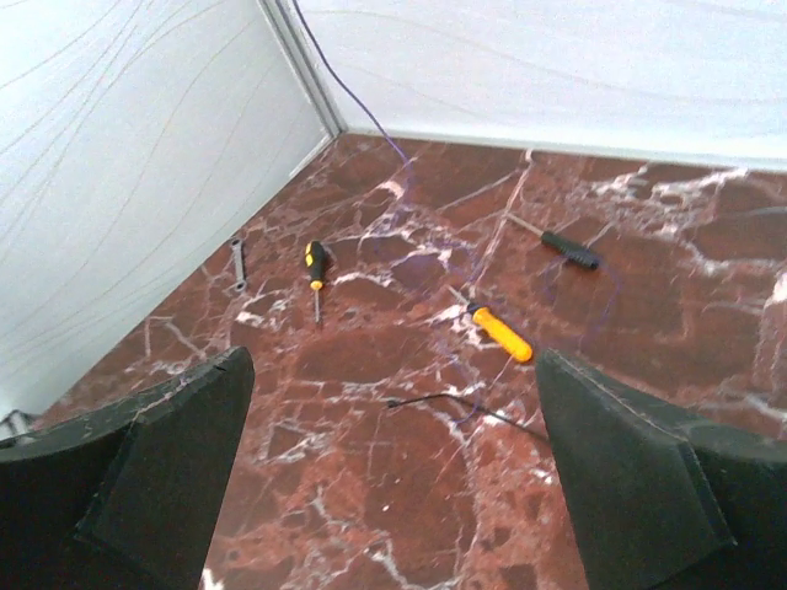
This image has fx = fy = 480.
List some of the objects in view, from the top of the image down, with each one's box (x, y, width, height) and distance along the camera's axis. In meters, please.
black screwdriver: [507, 213, 94, 57]; 0.500 m
silver wrench: [230, 237, 16, 54]; 0.792 m
black and yellow screwdriver: [305, 241, 23, 82]; 0.652 m
purple wire: [542, 254, 80, 96]; 0.451 m
yellow screwdriver: [448, 286, 84, 77]; 0.476 m

